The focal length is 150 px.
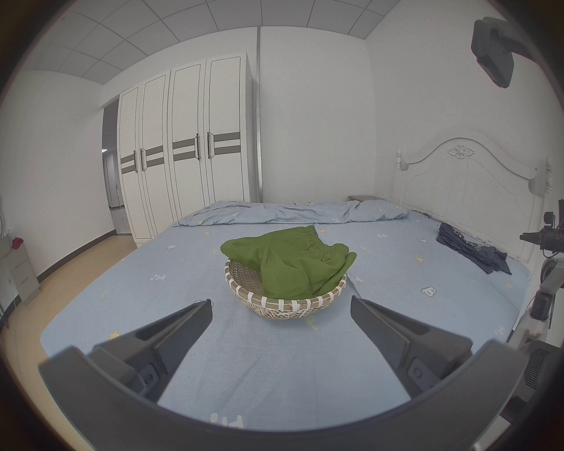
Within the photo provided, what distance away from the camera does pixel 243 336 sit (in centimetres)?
24.7

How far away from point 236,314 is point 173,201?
1.523 metres

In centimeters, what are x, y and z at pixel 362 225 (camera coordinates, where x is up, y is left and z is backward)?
(0.3, -47.5, -83.3)

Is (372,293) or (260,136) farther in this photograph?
(260,136)

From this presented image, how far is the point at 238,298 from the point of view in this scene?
0.345 meters

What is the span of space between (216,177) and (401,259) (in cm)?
145.9

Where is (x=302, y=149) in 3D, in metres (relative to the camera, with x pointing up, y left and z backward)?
(0.927, -0.258, -1.733)

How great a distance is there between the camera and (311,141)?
5.584ft

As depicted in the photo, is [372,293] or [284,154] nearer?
[372,293]

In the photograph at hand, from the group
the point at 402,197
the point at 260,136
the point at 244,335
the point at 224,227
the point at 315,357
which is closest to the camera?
the point at 315,357

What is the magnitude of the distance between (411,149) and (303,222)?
1377 millimetres

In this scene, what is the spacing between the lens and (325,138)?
5.544 ft

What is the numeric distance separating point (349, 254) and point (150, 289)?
1.831 feet

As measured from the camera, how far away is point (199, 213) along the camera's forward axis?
1007 mm

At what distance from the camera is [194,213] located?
1.059 metres

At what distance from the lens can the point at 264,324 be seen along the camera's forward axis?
0.912 feet

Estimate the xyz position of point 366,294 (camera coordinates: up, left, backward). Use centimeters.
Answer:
(-17.4, -21.4, -33.6)

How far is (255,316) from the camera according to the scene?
0.969 ft

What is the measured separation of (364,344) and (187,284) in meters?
0.461

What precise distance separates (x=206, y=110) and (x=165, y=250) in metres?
1.283

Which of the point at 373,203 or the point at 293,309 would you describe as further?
the point at 373,203

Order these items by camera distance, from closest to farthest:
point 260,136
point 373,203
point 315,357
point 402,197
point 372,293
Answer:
point 315,357 < point 372,293 < point 373,203 < point 402,197 < point 260,136

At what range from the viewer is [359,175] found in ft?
6.055
